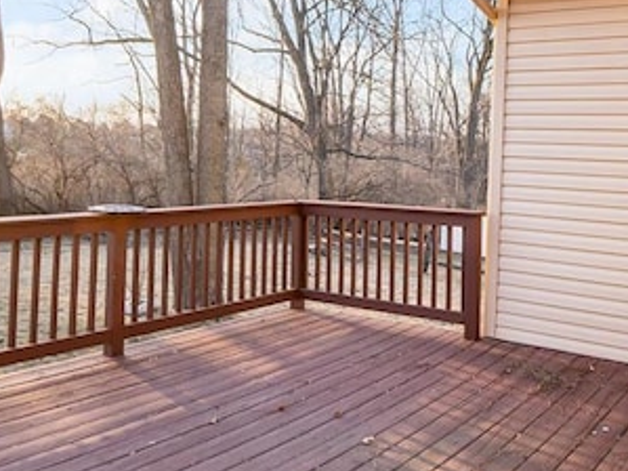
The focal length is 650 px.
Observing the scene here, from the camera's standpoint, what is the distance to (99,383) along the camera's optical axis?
13.0 feet

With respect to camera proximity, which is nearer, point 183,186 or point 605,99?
point 605,99

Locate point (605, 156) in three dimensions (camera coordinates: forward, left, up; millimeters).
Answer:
(4126, -1954, 523)

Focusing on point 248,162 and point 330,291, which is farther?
point 248,162

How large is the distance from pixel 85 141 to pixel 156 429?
413 inches

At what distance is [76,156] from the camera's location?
12.7m

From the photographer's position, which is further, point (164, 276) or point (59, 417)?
point (164, 276)

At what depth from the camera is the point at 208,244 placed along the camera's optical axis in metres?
4.90

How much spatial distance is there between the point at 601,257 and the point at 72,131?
1093 centimetres

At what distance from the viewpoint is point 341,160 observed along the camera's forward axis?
38.9ft

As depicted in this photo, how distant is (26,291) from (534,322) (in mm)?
5947

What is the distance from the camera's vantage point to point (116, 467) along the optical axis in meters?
2.96

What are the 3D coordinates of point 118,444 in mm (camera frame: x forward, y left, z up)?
(3183, 855, -921)

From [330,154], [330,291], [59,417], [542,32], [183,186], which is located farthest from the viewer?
[330,154]

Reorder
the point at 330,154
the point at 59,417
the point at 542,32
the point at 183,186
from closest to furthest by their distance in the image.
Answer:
1. the point at 59,417
2. the point at 542,32
3. the point at 183,186
4. the point at 330,154

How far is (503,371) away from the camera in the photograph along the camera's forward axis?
407 centimetres

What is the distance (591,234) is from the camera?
424 cm

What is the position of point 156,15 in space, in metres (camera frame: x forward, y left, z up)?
(6.96, 1.65, 2.35)

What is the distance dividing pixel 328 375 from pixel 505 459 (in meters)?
1.35

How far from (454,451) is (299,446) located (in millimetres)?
706

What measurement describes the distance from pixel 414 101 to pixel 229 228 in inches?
342

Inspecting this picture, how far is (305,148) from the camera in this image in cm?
1205

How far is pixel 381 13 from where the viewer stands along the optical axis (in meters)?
10.7
